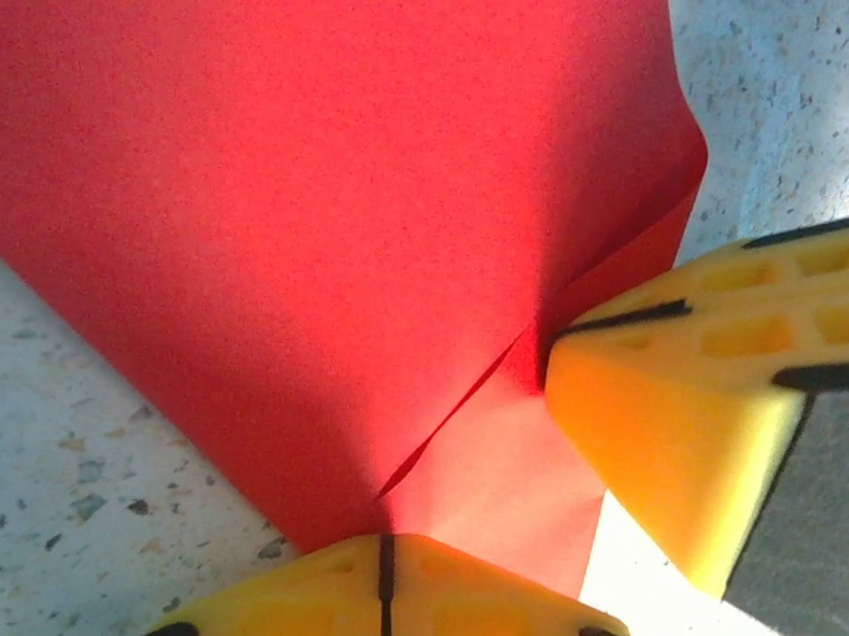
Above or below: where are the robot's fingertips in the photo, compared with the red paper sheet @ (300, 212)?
Below.
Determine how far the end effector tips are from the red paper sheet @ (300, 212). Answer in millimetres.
58 millimetres.
